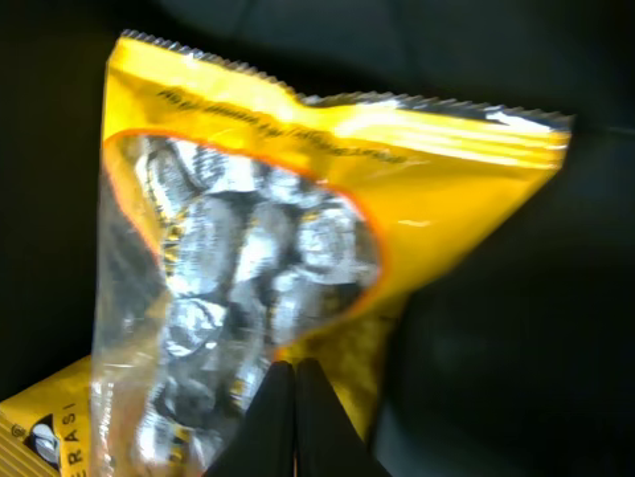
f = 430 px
Is the point at (330, 243) farther from the camera than the point at (36, 202), or is it the other way around? -> point at (36, 202)
How far into the scene is the point at (396, 168), counting from the camera (meters)? -> 0.084
How much distance separates the camera from the point at (110, 213) (meters)? -> 0.098
